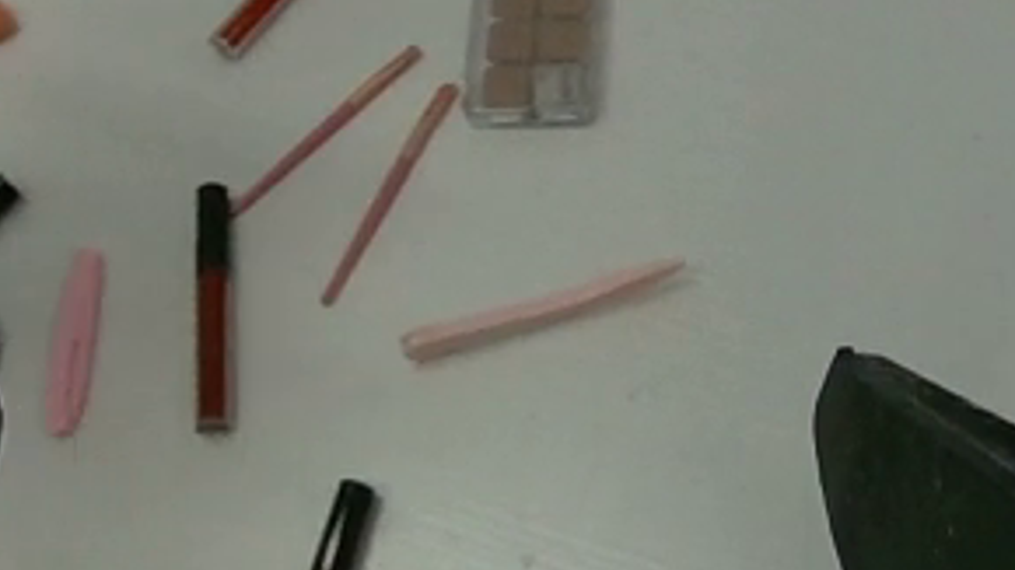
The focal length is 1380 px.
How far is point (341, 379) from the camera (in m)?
0.512
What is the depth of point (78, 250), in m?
0.568
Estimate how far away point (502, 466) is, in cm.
48.1
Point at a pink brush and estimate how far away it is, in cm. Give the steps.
Pixel: (85, 281)
Edges: (62, 436), (85, 249)
Apparent size = sqrt((85 - 62)**2 + (436 - 249)**2) = 188 px
Real size ~ 7.8 cm
Depth = focal length * real size / apparent size = 1380 * 7.8 / 188 = 57.3 cm
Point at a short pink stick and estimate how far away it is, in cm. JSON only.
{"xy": [446, 99], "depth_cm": 55.9}
